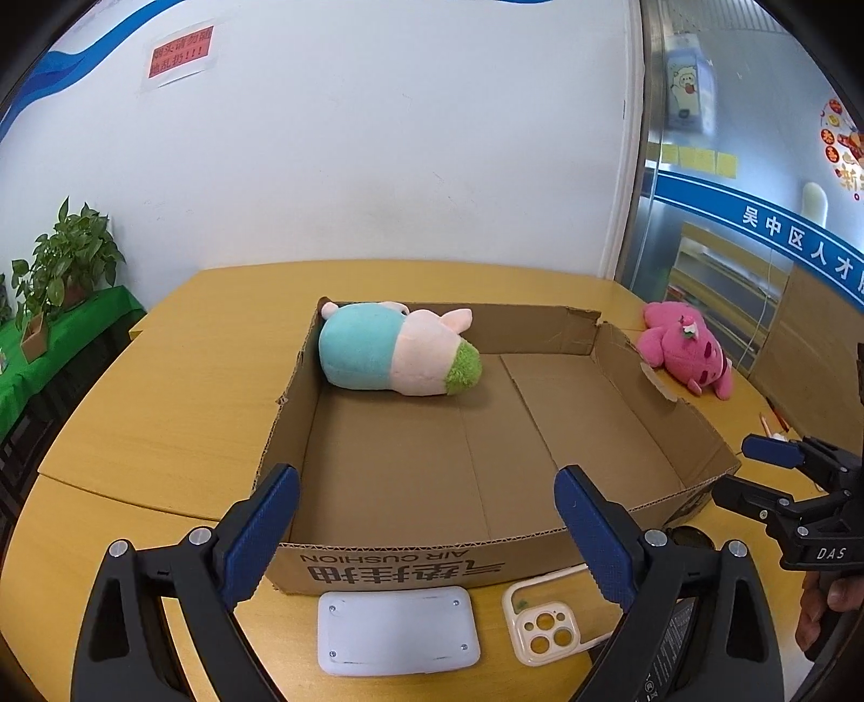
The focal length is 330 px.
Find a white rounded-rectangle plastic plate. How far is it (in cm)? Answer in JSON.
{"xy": [397, 632], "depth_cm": 16.7}
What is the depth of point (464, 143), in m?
0.739
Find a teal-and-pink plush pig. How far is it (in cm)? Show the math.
Position in the image: (370, 344)
Edges: (318, 341), (479, 355)
Apparent size = √((479 − 318)² + (355 − 341)²) = 162 px
Actual size ≈ 17.5 cm
Depth = focal length × actual size ÷ apparent size = 330 × 17.5 ÷ 162 = 35.6 cm
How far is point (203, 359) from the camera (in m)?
0.433
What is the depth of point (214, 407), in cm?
35.3
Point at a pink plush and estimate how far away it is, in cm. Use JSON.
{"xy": [679, 342], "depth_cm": 46.6}
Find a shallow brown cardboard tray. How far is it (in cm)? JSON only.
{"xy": [418, 491], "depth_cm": 28.7}
